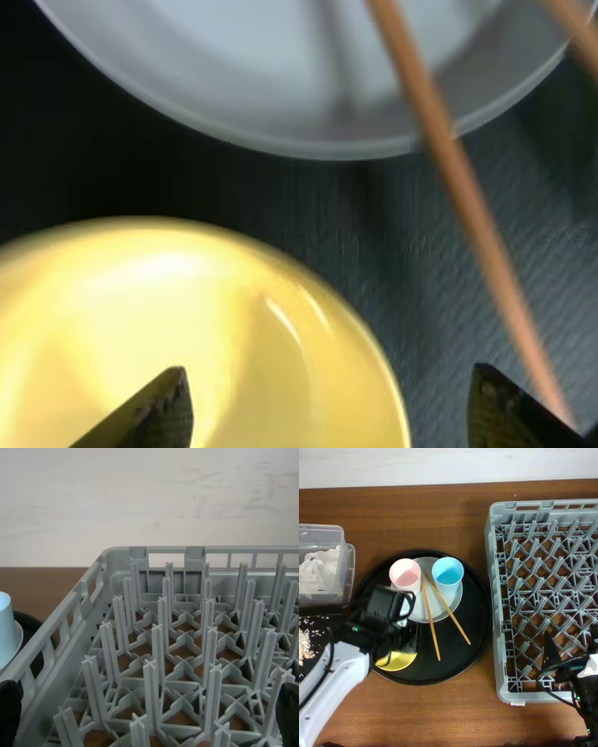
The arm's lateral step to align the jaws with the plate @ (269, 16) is 1.9cm to the left.
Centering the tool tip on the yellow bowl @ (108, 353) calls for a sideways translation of 6.7cm to the left.
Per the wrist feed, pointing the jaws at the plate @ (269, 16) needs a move up.
